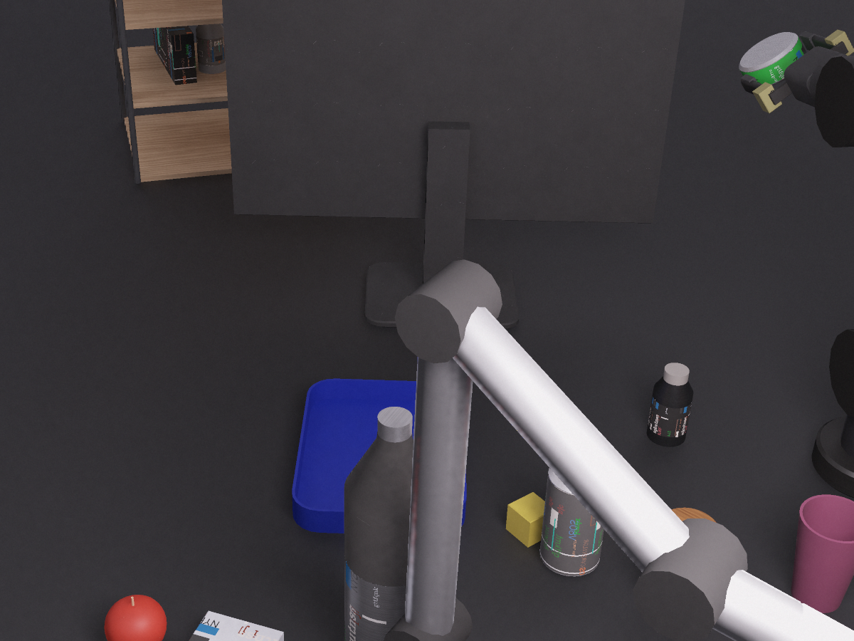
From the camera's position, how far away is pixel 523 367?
877mm

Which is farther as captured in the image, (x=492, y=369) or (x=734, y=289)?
(x=734, y=289)

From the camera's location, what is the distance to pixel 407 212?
5.783 ft

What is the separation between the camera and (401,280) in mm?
1860

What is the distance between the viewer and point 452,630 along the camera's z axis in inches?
42.95

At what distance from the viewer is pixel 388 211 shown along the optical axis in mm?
1761

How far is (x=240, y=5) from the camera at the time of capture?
1600mm

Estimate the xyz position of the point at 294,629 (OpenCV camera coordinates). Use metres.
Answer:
(-0.136, 0.315, 1.285)

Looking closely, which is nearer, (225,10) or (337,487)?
(337,487)

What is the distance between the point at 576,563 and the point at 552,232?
2.586 feet

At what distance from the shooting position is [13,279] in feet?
6.063

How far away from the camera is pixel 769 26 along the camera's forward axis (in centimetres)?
290.0

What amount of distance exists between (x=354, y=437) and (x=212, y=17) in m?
0.829

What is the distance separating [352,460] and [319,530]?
0.129 m

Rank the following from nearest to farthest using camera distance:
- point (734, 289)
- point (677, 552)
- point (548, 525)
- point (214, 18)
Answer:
point (677, 552) < point (548, 525) < point (734, 289) < point (214, 18)

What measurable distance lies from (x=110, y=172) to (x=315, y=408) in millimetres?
780

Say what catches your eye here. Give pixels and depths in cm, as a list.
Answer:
- can (772, 58): 164.7 cm

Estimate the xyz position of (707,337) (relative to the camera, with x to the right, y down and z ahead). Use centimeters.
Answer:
(39.7, 2.4, 177.5)
